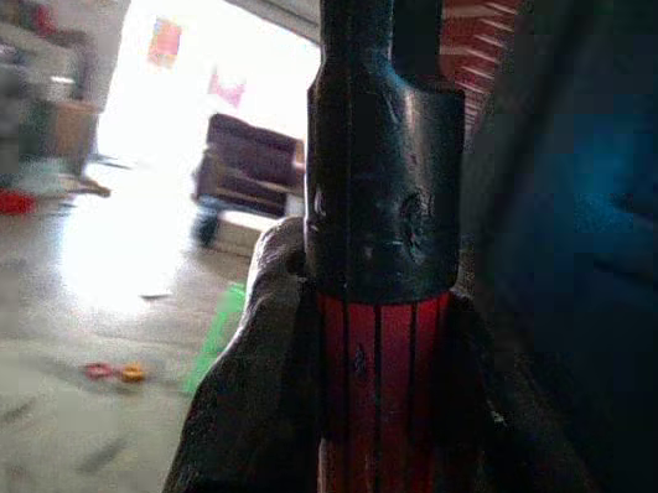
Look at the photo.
As far as I can tell, the long red handle at (381,375) is 7.6 centimetres from the camera.
The distance from the camera to the spot at (414,344) is 7.5 centimetres.
The distance of the long red handle at (381,375) from the spot at (455,404) is about 1.2 centimetres.
The spot at (455,404) lies at roughly 7.4 centimetres from the camera.
As far as I can tell, the spot at (423,341) is 7.5 centimetres from the camera.
The depth of the spot at (419,425) is 8.1 centimetres.
Along the camera's viewing axis, the spot at (449,337) is 7.8 centimetres out.
